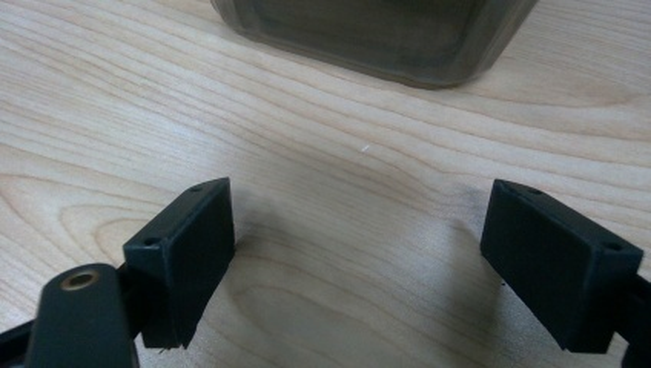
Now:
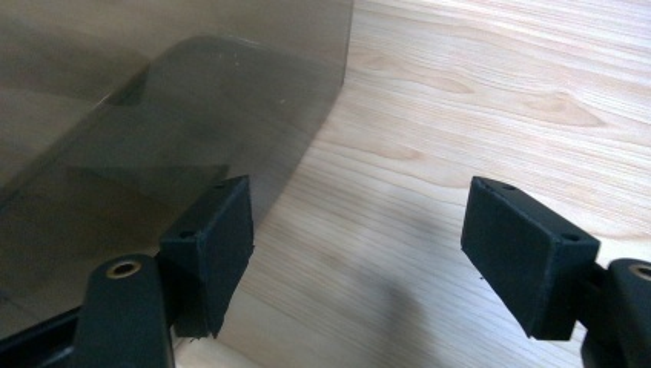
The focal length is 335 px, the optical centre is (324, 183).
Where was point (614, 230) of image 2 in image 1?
out of view
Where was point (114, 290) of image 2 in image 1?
on the gripper
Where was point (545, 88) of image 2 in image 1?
out of view
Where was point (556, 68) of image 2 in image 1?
out of view
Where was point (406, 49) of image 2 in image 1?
out of view
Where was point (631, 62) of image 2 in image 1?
out of view
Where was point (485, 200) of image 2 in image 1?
on the gripper
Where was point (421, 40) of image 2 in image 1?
out of view
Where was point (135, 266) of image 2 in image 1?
on the gripper
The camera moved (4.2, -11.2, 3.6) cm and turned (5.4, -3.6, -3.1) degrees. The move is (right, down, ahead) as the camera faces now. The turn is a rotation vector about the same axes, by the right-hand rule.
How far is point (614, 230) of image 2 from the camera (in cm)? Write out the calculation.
Same point in image 1: out of view, so can't triangulate
Depth by eye ≈ 13.9 cm
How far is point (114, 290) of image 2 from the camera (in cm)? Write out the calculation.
Same point in image 1: it moves with the camera, so can't triangulate
Depth by eye ≈ 5.8 cm
